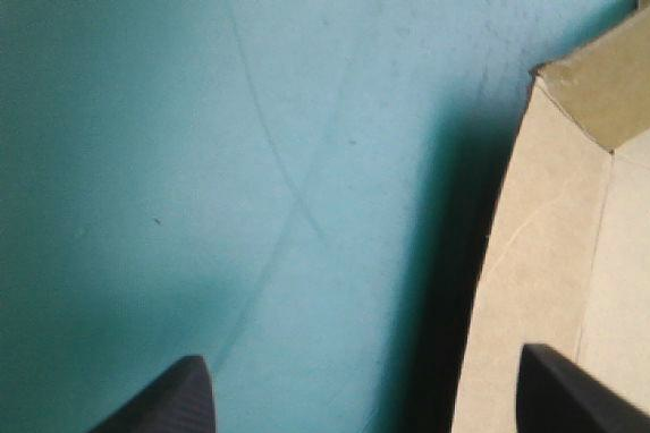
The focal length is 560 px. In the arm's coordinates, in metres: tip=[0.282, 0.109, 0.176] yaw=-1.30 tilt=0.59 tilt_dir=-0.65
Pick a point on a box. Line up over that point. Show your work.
Box: at (604, 271)
Spot straight below the gripper: (231, 325)
Error right in the image ≈ 0.207 m
Error up in the image ≈ 0.008 m
Image right, in the arm's axes = (cos(yaw), sin(yaw)) = (cos(-1.30), sin(-1.30)) = (0.267, -0.964)
Image up, in the arm's axes = (-sin(yaw), cos(yaw)) = (0.964, 0.267)
Move = error right × image right + error up × image up = 0.207 × (0.267, -0.964) + 0.008 × (0.964, 0.267) = (0.063, -0.197) m
Goal = tip + move = (0.282, 0.109) + (0.063, -0.197) = (0.345, -0.088) m
Distance to move = √(0.063² + (-0.197)²) = 0.207 m
Already lined up (within 0.02 m)? 0.207 ≥ 0.02, so no
